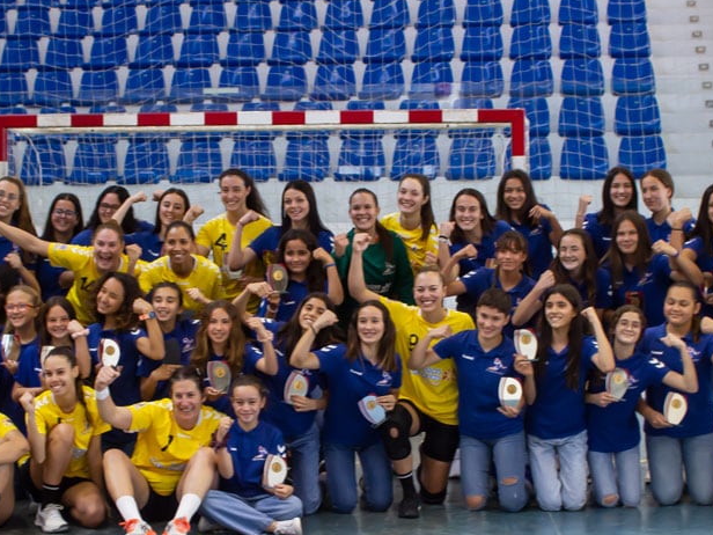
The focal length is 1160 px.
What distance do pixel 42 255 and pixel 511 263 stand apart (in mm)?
2887

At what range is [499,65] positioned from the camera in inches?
497

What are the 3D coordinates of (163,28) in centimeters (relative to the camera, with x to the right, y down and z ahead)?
(-224, -277, 1358)

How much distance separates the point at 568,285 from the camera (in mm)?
6180

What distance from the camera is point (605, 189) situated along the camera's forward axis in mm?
7076

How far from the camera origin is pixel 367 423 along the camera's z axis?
613cm

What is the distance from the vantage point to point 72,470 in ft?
19.4

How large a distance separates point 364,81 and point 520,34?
190 centimetres

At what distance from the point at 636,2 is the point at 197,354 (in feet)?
30.2

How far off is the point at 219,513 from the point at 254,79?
7733mm

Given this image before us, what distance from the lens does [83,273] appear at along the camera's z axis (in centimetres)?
695

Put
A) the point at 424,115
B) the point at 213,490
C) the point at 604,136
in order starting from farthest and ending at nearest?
1. the point at 604,136
2. the point at 424,115
3. the point at 213,490

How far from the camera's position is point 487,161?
399 inches

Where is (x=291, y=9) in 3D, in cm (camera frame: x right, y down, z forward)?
(-76, -299, 1364)

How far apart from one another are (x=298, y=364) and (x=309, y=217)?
1.11 m

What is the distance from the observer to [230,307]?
6002mm

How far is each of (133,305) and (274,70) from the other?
6.94 metres

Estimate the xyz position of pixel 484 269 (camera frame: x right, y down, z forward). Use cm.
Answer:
(75, 1, 682)

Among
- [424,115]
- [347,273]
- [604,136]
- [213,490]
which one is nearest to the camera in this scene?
[213,490]

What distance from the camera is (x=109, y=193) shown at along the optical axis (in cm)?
739

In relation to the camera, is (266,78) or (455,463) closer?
(455,463)

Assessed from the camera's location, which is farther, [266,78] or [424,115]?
[266,78]

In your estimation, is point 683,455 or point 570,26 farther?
point 570,26
